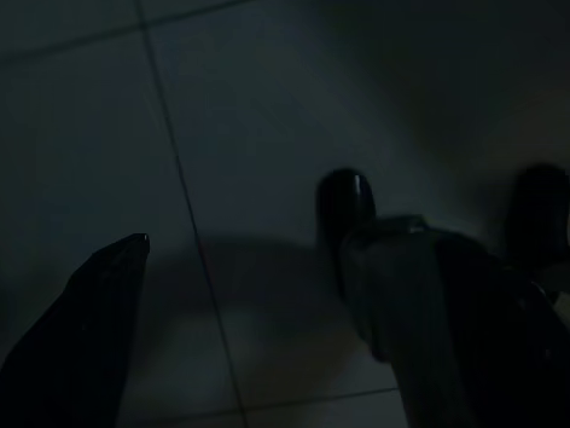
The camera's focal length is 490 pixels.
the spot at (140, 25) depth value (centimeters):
51.3
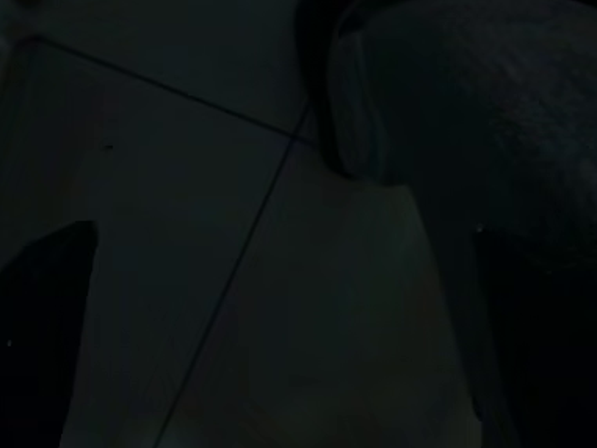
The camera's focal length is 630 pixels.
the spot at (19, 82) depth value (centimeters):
53.3
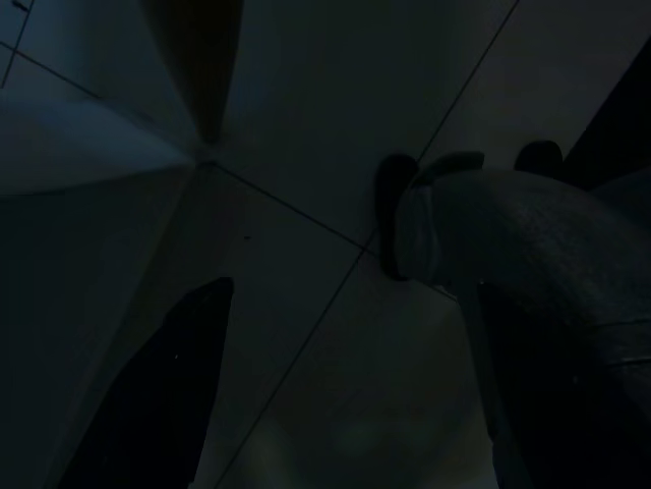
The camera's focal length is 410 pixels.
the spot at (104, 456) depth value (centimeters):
6.1
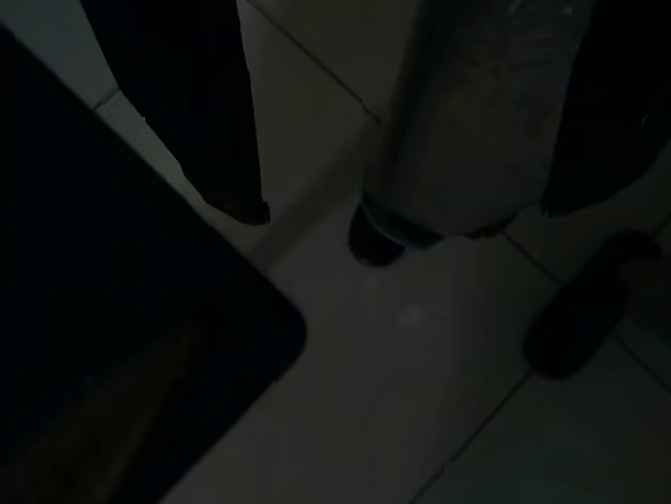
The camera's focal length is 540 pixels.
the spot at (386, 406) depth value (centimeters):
55.5
